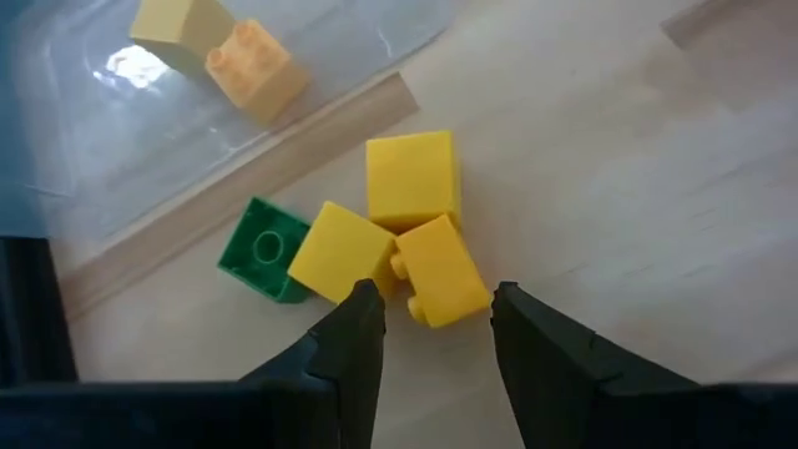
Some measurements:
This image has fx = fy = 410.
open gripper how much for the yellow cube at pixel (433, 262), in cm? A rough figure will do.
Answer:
2 cm
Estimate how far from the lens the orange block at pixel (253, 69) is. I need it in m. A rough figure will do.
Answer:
0.17 m
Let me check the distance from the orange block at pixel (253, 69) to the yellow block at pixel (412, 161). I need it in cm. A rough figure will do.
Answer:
9 cm
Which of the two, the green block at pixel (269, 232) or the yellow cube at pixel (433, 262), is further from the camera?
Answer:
The green block
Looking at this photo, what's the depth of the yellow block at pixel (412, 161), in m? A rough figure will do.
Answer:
0.14 m
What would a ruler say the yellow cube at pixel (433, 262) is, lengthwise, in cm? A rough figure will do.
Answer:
3 cm
